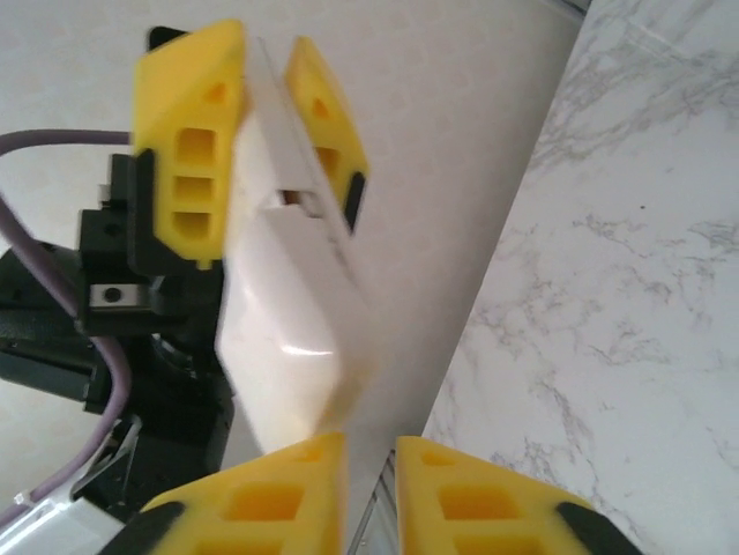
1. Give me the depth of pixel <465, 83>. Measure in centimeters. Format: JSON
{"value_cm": 64.3}
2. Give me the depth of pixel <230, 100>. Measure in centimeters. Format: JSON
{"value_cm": 11.2}
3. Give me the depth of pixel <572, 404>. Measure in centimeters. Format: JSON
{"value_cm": 39.8}
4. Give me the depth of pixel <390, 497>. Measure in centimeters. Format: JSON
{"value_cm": 64.4}
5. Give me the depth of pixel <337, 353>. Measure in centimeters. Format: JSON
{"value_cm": 7.8}
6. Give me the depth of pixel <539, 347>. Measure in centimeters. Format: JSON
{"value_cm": 46.5}
